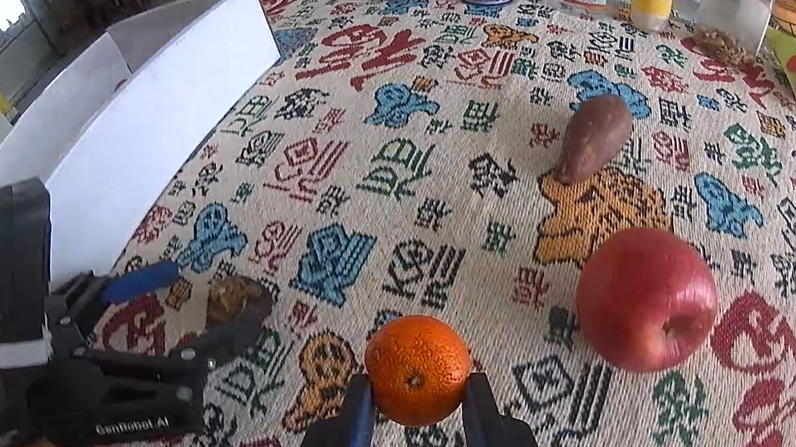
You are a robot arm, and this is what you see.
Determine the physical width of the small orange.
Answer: 1.2 inches.
